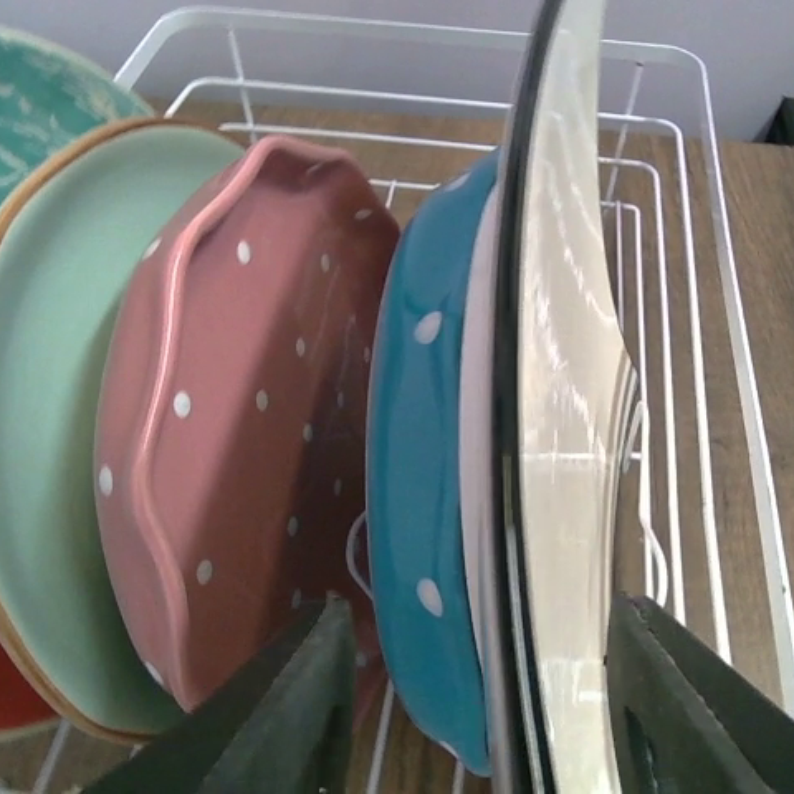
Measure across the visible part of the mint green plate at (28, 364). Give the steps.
Real size ≈ 14.1 cm
Opposite edges: (46, 698), (109, 138)
Size in the image = √((109 - 46)² + (698 - 138)²) = 564 px
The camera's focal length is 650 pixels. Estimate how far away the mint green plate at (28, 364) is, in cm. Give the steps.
Depth = focal length × real size / size in the image = 650 × 14.1 / 564 = 16.2 cm
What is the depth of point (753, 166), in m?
0.492
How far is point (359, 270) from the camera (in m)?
0.253
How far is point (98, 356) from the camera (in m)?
0.165
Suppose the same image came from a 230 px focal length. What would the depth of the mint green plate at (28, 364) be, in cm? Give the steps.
Depth = focal length × real size / size in the image = 230 × 14.1 / 564 = 5.8 cm
